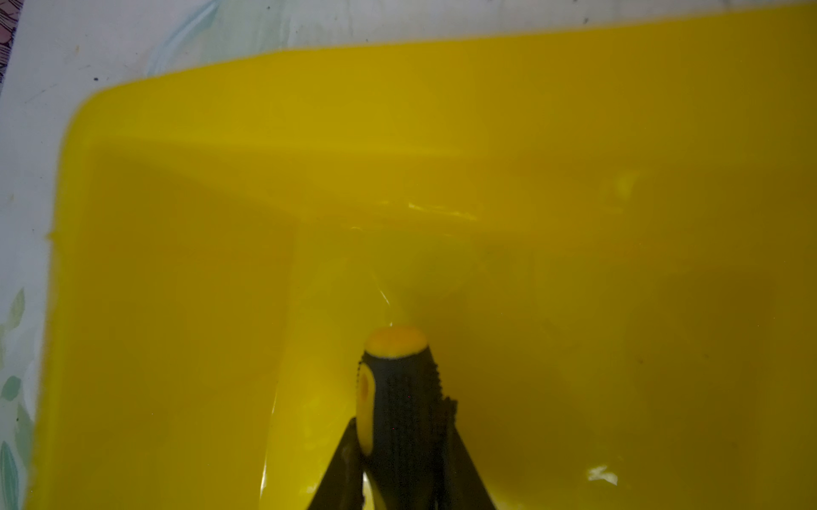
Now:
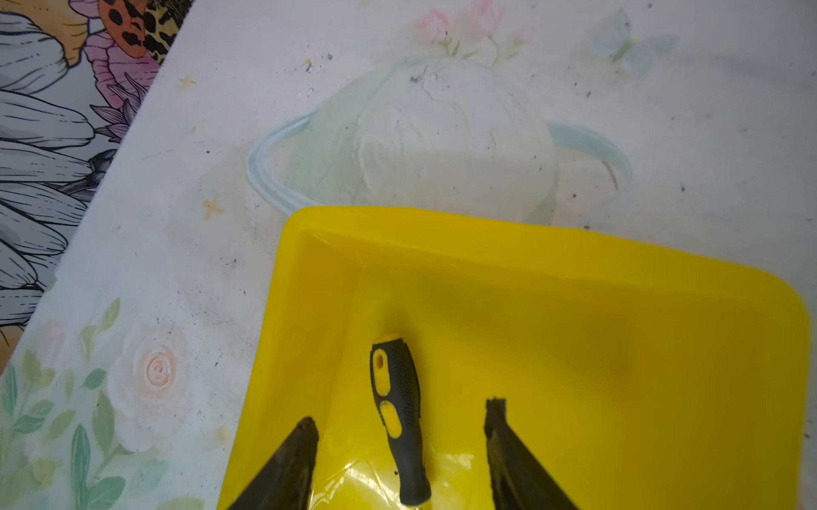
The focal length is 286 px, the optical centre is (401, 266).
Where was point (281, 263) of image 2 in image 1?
[69, 219]
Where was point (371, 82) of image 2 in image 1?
out of view
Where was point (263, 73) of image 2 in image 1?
out of view
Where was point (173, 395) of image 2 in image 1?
hidden
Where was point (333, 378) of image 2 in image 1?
[270, 388]
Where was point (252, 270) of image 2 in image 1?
hidden
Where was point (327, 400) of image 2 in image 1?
[264, 420]
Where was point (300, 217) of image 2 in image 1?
[87, 117]
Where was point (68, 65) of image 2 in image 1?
out of view
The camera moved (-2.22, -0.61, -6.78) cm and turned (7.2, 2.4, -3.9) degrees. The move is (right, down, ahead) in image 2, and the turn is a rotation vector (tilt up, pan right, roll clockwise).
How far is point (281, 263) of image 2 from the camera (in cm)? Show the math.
Same point in image 1: (69, 219)
Lens distortion: small
Without the rotation = (69, 219) rotated by (-7.2, -2.4, 3.9) degrees = (49, 230)
Shift in x = 49 - 281 = -232 px
Pixels from centre = 49 - 401 = -352 px
Depth = (focal length · move right - pixels from centre · move ahead) / shift = (286 · (-2.22) - (-352) · (-6.78)) / (-232) = (-634.92 - 2386.56) / (-232) = -3021.48 / (-232) = 13.0 cm
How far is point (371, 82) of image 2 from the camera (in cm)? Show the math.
Same point in image 1: out of view, so can't triangulate
Depth by eye ≈ 22.3 cm
